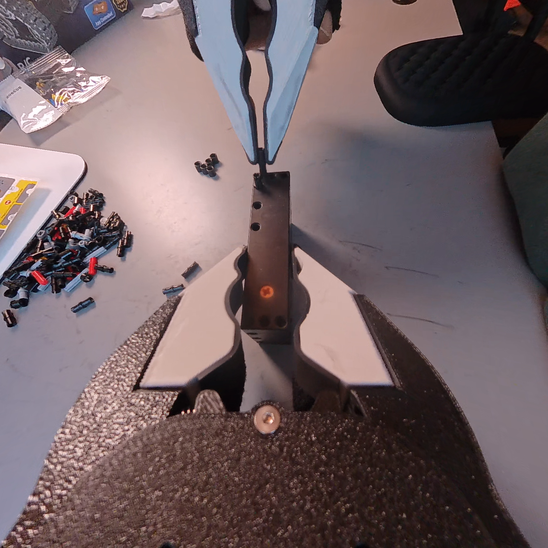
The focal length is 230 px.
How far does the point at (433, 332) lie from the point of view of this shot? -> 0.157 metres or so.
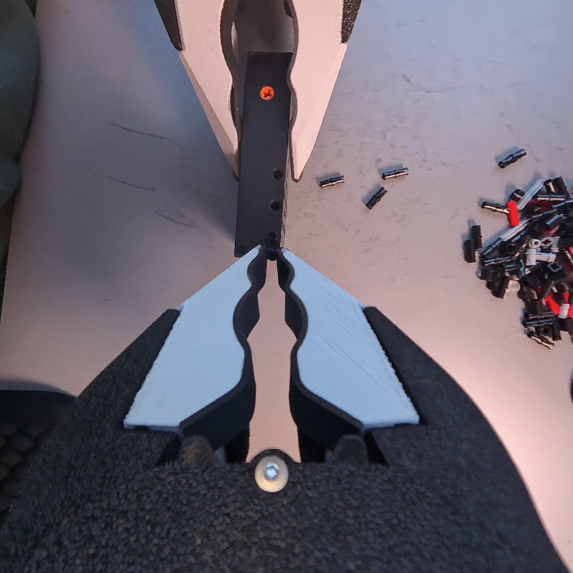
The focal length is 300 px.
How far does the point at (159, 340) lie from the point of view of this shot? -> 0.083 metres or so.
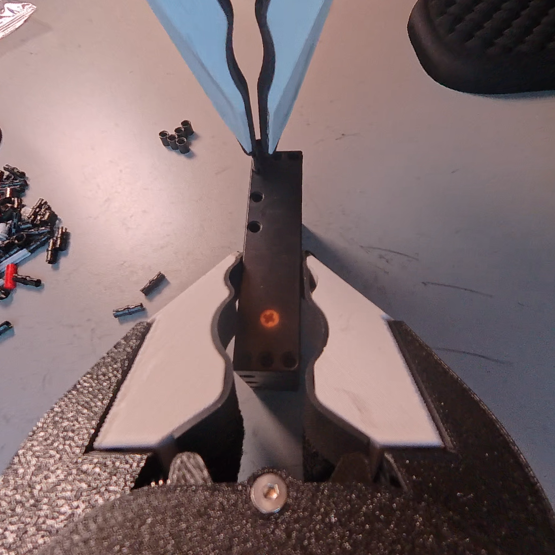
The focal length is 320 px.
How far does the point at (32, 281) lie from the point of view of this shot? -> 0.189 metres or so.
